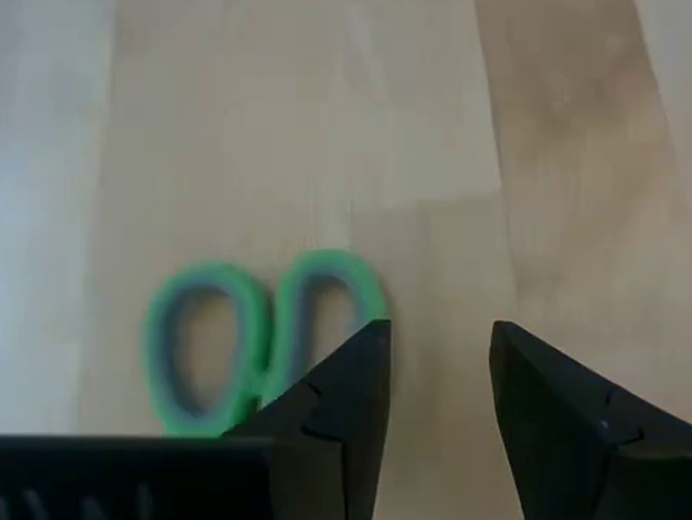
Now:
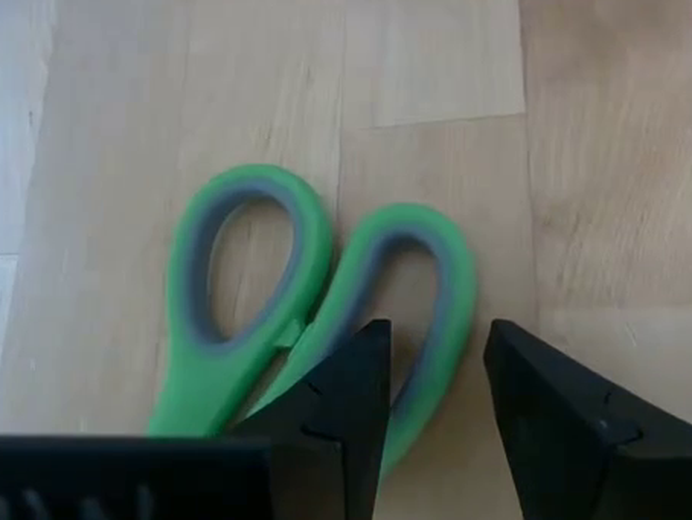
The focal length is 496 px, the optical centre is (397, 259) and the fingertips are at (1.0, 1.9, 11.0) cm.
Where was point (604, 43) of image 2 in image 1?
[564, 128]
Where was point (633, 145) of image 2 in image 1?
[593, 212]
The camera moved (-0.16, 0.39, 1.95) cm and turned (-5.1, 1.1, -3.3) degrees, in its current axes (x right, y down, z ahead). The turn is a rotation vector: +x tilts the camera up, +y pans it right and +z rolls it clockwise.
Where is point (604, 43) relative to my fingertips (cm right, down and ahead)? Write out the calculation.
Same point in image 1: (564, 128)
Lens distortion: small
Without the rotation = (564, 128) rotated by (5.1, -1.1, 3.3) degrees = (567, 90)
Parallax in y = 90 - 43 = 47 px
Pixels from centre = 90 - 259 = -169 px
Depth = (focal length × move down - pixels from centre × move ahead) / parallax = (496 × 0.39 - (-169) × 1.95) / 47 = (193.44 - (-329.55)) / 47 = 522.99 / 47 = 11.1 cm
Right of the camera = (x - centre x) × depth / focal length = (604 - 397) × 11.1 / 496 = 4.6 cm
Down from the camera = (y - centre y) × depth / focal length = (43 - 259) × 11.1 / 496 = -4.8 cm
Offset = (right, down, depth) - fingertips = (4.6, -4.8, 11.1) - (1.0, 1.9, 11.0) = (3.6, -6.7, 0.1) cm
Between the fingers? no
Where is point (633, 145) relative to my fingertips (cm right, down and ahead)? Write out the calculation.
Same point in image 1: (593, 212)
Lens distortion: small
Without the rotation = (593, 212) rotated by (5.1, -1.1, 3.3) degrees = (588, 179)
Parallax in x = 588 - 633 = -45 px
Pixels from centre = 588 - 397 = 191 px
Depth = (focal length × move right - pixels from centre × move ahead) / parallax = (496 × (-0.16) - 191 × 1.95) / (-45) = (-79.36 - 372.45) / (-45) = -451.81 / (-45) = 10.0 cm
Right of the camera = (x - centre x) × depth / focal length = (633 - 397) × 10.0 / 496 = 4.8 cm
Down from the camera = (y - centre y) × depth / focal length = (145 - 259) × 10.0 / 496 = -2.3 cm
Offset = (right, down, depth) - fingertips = (4.8, -2.3, 10.0) - (1.0, 1.9, 11.0) = (3.8, -4.2, -1.0) cm
Between the fingers? no
